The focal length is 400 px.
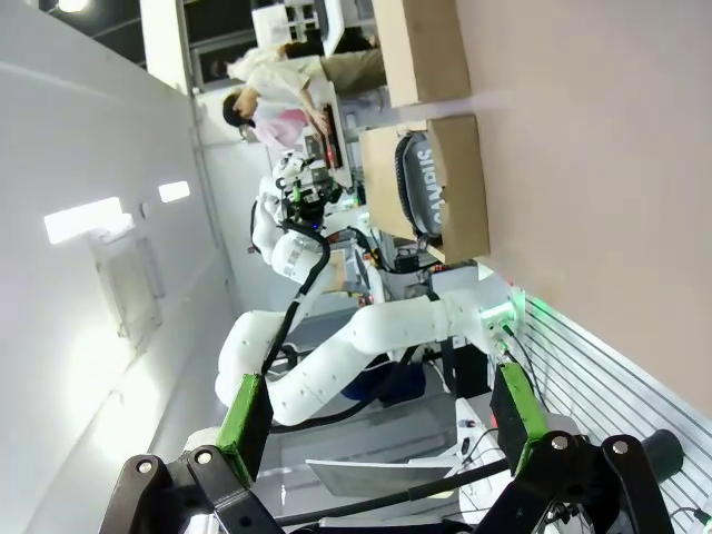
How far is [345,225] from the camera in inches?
98.53

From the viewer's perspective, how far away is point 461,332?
915mm

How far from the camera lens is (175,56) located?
450.0 centimetres

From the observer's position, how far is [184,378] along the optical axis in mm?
3363

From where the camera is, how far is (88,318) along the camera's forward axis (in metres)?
2.104

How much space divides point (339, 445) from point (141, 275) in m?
2.615

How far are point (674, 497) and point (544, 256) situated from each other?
44.1cm

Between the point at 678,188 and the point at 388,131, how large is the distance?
617mm

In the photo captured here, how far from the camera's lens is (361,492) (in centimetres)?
95.4

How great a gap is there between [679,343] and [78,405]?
7.986 feet

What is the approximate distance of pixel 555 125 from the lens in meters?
0.413

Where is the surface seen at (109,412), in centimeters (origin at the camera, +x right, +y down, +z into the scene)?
(-150.4, 84.2, 205.8)

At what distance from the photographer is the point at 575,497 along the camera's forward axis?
81 millimetres

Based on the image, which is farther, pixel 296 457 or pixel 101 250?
pixel 296 457

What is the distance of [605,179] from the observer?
355mm

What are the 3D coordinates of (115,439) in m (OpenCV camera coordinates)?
(-1.463, 1.006, 2.016)

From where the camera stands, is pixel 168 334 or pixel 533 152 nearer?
pixel 533 152

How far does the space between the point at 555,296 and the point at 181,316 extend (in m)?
3.740

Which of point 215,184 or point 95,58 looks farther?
point 215,184

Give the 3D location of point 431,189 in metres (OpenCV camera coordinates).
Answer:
(0.139, -0.158, 0.738)

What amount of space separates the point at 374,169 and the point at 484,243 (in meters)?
0.368

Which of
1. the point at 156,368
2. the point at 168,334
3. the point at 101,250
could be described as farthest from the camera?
the point at 168,334

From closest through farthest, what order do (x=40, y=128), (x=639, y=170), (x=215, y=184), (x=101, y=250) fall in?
(x=639, y=170) → (x=40, y=128) → (x=101, y=250) → (x=215, y=184)
